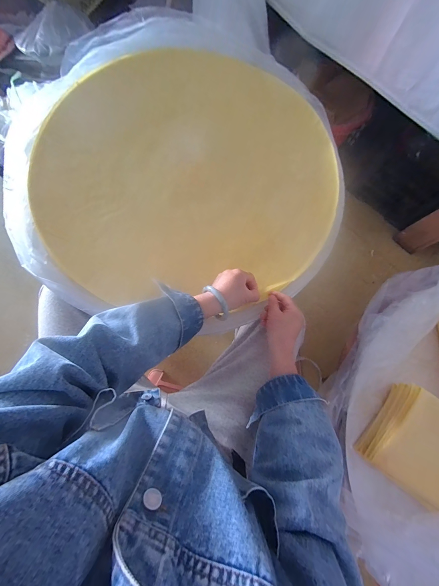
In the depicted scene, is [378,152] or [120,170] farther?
[378,152]

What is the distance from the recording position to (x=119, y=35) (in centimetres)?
60.4

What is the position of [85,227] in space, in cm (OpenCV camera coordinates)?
(-28.7, -14.1, 51.2)

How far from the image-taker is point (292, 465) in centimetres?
31.0

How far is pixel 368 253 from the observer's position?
1.112m

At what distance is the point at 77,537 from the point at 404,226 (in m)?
1.348

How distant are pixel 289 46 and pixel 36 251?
1.142m

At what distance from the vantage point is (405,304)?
525 millimetres

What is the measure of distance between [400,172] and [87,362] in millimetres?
1311

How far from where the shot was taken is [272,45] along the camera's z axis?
0.909 meters

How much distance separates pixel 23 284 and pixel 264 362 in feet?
4.199

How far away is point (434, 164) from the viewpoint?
35.58 inches

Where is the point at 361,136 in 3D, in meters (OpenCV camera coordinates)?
(0.680, -0.749, 1.146)

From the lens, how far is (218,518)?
19.9cm

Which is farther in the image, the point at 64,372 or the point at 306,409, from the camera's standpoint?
the point at 306,409

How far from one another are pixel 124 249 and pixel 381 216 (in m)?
1.175

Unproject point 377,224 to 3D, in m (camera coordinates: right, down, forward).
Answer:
(0.753, -0.327, 1.138)

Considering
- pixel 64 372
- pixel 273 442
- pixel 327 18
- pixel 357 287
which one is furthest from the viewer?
pixel 357 287

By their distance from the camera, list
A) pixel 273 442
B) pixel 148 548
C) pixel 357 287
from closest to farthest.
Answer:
pixel 148 548, pixel 273 442, pixel 357 287

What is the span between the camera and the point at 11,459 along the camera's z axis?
0.166 meters

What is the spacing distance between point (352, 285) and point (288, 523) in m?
1.000

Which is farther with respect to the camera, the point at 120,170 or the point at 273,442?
the point at 120,170

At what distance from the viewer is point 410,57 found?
0.655m
